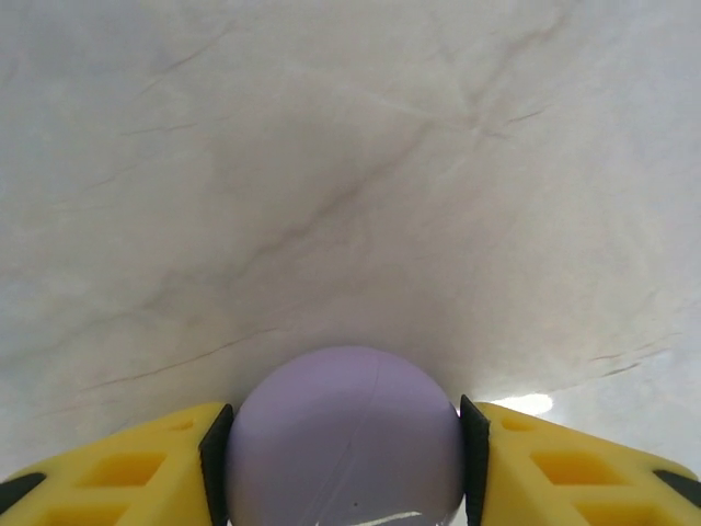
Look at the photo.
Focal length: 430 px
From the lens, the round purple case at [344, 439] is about 7.4cm away.
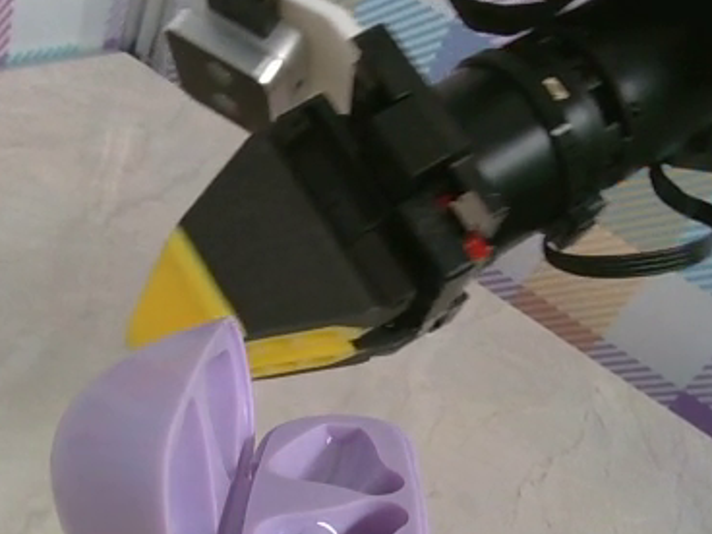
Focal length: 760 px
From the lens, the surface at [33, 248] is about 47.0cm away.
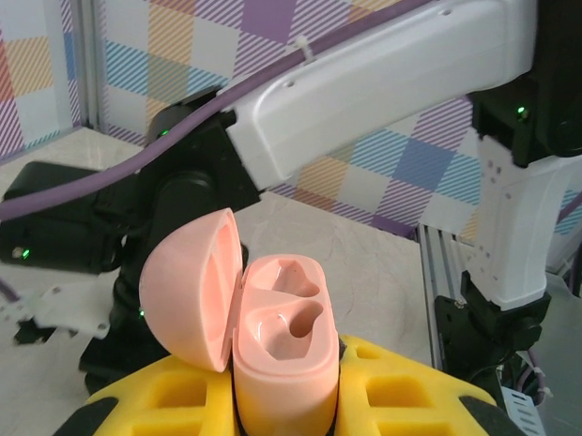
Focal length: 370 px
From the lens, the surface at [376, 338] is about 48.7cm away.
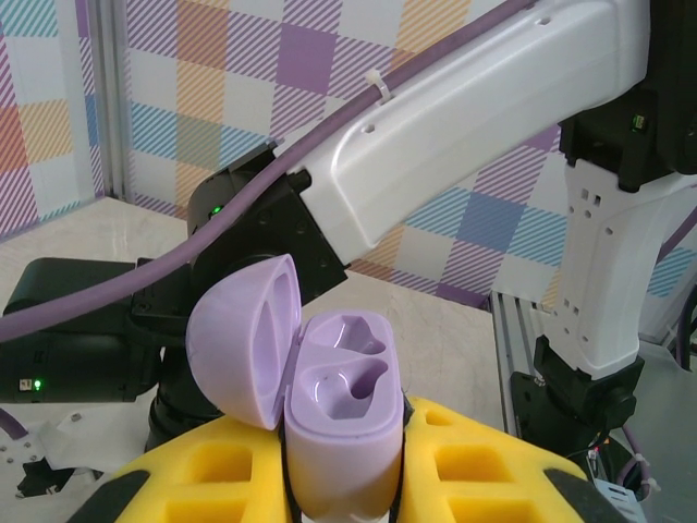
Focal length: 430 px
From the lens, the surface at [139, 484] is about 6.2cm away.
